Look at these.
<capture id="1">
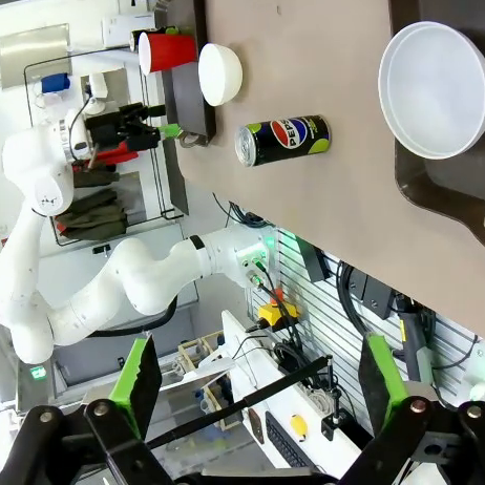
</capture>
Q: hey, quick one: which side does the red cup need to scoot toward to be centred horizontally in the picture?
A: Right
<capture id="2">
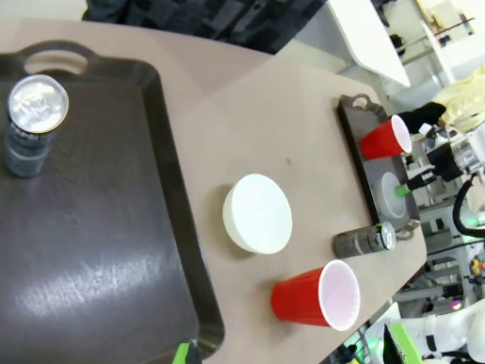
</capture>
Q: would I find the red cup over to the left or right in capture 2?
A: Right
